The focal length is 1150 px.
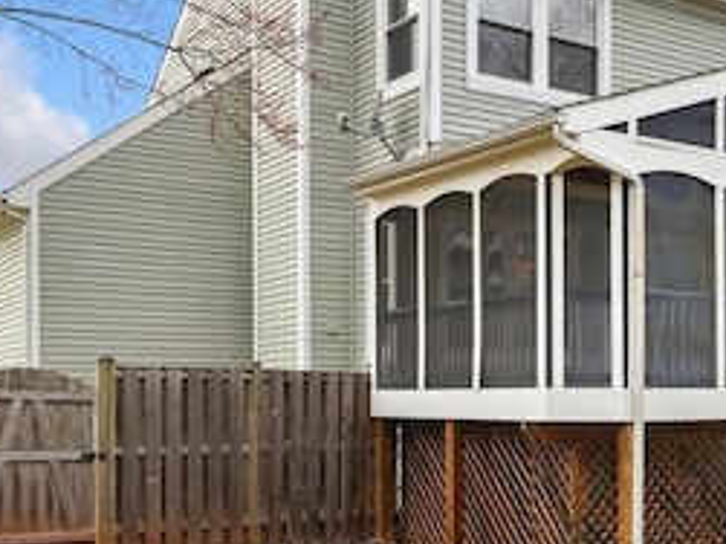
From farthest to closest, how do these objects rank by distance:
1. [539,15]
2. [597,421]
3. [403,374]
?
[539,15], [403,374], [597,421]

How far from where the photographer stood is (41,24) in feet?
35.4

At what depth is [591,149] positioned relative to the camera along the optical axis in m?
8.30

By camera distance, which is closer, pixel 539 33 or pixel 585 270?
pixel 585 270

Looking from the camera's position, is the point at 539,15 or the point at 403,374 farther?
the point at 539,15

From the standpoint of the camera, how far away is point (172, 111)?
49.8 feet

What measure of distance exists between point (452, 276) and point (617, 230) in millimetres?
1978

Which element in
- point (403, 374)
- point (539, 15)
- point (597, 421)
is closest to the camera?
point (597, 421)

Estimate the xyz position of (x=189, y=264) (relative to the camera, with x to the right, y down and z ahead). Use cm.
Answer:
(-213, -11, 1516)

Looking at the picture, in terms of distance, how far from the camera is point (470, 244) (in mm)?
10005

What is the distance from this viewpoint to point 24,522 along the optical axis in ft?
32.3

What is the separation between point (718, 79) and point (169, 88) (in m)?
10.9

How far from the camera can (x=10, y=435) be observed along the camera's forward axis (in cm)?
1007

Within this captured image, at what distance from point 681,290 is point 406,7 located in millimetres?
5526

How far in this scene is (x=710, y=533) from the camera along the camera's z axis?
939 centimetres

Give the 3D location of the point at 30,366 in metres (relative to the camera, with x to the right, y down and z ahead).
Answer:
(-3.76, 1.06, 14.29)

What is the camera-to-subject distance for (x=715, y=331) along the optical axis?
351 inches

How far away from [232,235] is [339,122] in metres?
2.43

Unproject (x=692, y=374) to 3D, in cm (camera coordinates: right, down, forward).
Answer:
(259, 81, 883)

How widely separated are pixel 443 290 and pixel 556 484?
2043 mm

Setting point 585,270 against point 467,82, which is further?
point 467,82

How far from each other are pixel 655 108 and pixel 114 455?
5.25m

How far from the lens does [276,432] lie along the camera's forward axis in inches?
431
